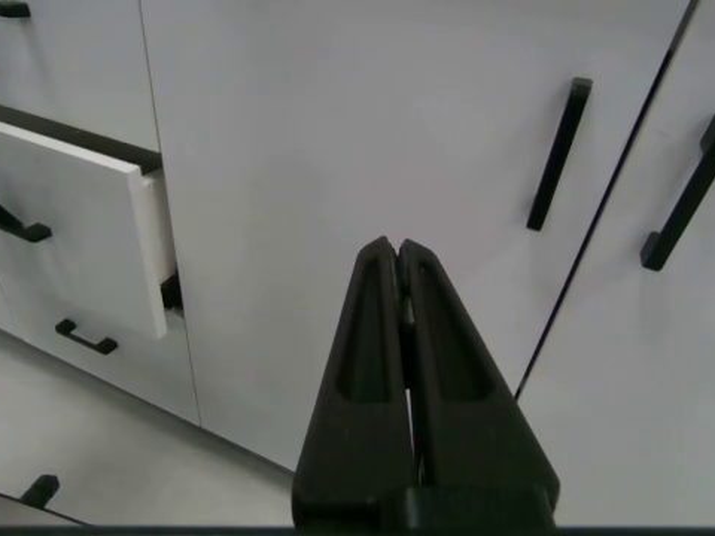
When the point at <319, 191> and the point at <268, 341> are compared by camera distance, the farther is the point at <268, 341>.
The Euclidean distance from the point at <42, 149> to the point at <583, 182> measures 506 mm.
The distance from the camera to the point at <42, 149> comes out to 502 mm.
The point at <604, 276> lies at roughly 353 mm from the camera.
